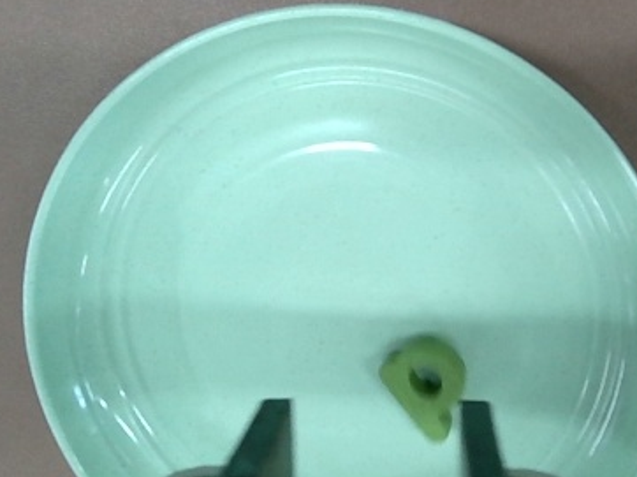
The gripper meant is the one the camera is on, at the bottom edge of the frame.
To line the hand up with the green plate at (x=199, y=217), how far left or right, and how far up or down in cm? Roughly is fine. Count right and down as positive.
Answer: [-6, -5]
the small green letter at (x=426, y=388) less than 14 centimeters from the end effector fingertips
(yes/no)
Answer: yes
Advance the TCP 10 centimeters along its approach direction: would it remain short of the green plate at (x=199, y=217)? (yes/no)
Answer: no
